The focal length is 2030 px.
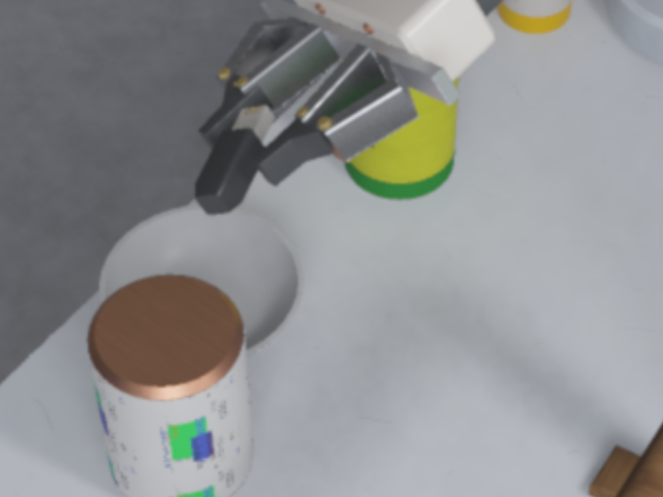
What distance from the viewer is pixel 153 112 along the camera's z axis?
7.982 ft

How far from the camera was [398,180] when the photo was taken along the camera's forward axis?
114.3cm

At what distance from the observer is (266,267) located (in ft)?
3.649

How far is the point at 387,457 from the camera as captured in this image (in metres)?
1.047
